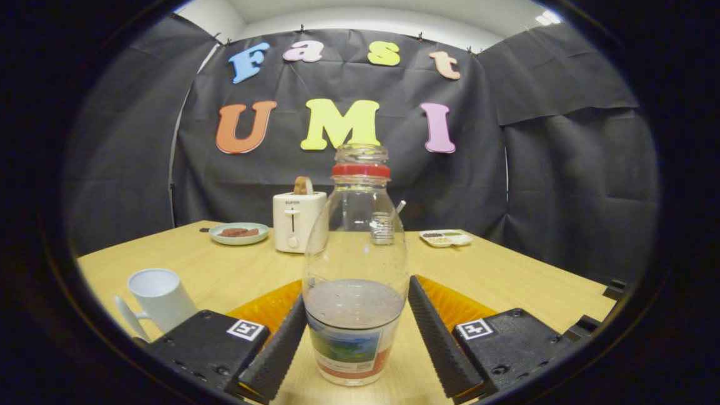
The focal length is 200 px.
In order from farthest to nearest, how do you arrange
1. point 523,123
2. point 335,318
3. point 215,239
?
point 523,123 > point 215,239 > point 335,318

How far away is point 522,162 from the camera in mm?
775

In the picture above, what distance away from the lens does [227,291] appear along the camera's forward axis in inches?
10.22

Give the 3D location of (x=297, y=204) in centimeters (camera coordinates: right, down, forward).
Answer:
(-14.9, 0.7, 47.3)

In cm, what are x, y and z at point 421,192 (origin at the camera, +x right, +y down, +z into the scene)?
(26.7, -4.9, 85.7)

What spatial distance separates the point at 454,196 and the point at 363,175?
2.848ft

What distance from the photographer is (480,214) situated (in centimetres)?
87.5

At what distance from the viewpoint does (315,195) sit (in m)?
0.53

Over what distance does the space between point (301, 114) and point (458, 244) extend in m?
0.87

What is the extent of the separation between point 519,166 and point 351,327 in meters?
1.11

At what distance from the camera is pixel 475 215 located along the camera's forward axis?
0.87 meters

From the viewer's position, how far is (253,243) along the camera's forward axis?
0.51m

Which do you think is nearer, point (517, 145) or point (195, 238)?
point (195, 238)

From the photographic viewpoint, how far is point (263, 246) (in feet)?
1.64

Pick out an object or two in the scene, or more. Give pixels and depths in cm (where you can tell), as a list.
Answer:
- table [517, 287]: 27.2 cm
- toaster [296, 221]: 47.9 cm
- bottle [355, 281]: 10.2 cm
- small tray [446, 238]: 59.8 cm
- white cup [158, 296]
- plate [240, 241]: 48.5 cm

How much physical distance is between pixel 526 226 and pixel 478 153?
48.8 centimetres

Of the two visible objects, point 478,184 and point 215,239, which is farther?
point 478,184

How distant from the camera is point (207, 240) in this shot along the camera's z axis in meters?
0.48
